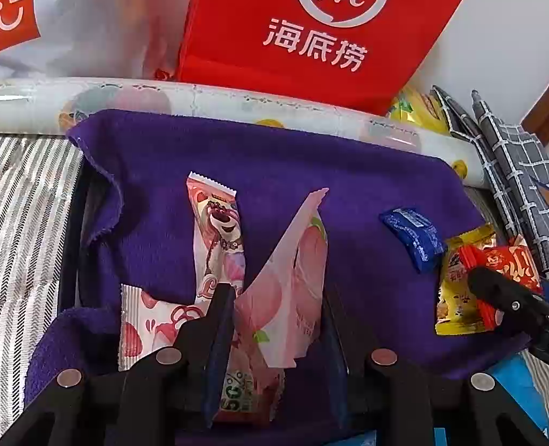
From the camera, how far is the surface at (x=279, y=160)? I need it in inches. Round it. Use a full sentence.
Answer: Seen from the camera, the surface at (x=279, y=160) lies at a depth of 10 inches.
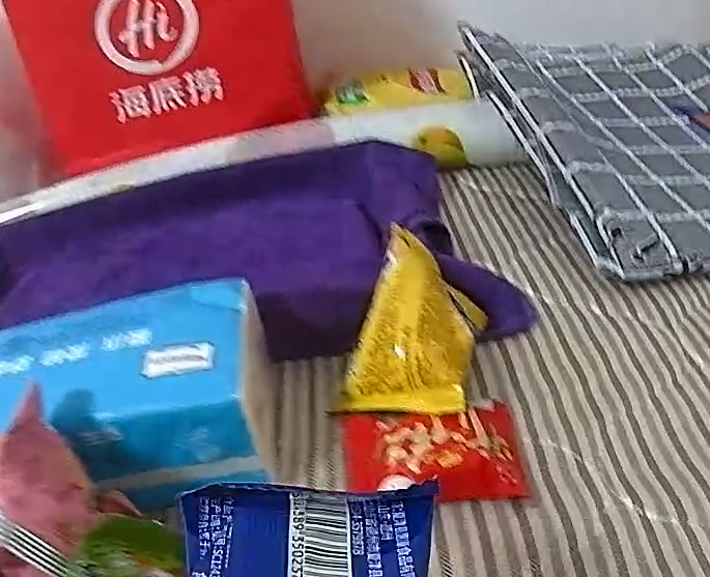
From the camera, how far is the surface at (x=82, y=362)? I need it in inches. Round it. Use a full sentence.
Answer: Seen from the camera, the surface at (x=82, y=362) lies at a depth of 10 inches.
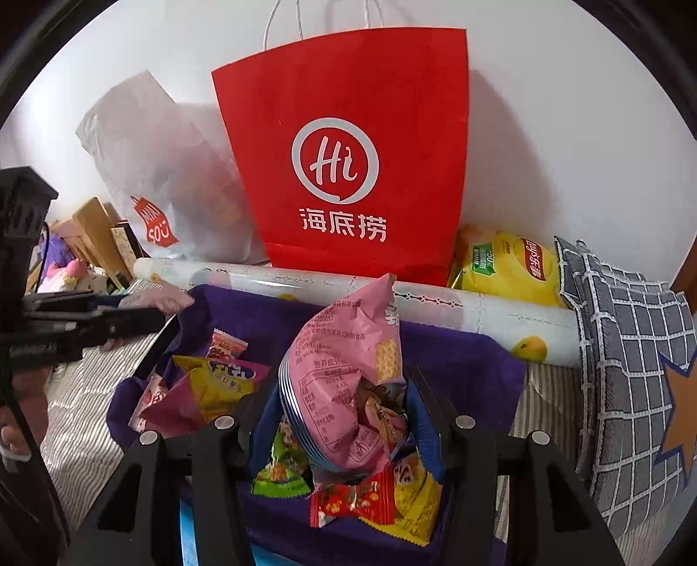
From the camera, how far is the surface at (x=204, y=225)? I need it in inches. Round it. Use a full sentence.
Answer: Seen from the camera, the surface at (x=204, y=225) lies at a depth of 12 inches.
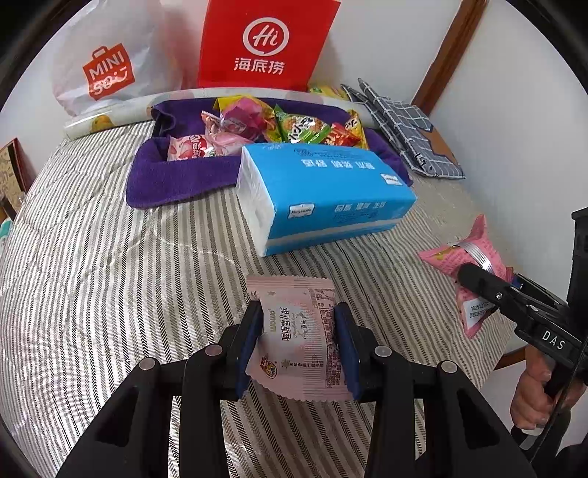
From the camera, how far is the surface at (x=334, y=135)? I need it in inches. Round it. Use a full sentence.
Answer: Seen from the camera, the surface at (x=334, y=135) lies at a depth of 11 inches.
